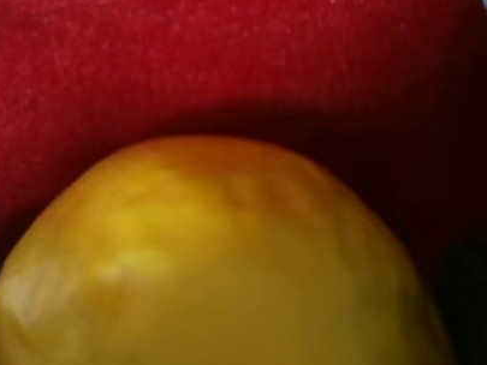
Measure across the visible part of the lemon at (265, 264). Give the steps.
Real span ≈ 5.4 cm
Edges: (4, 264), (411, 264)
Span in the image = 411 - 4 = 407 px
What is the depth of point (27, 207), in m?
0.126
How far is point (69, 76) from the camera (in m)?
0.115
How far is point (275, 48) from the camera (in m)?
0.114
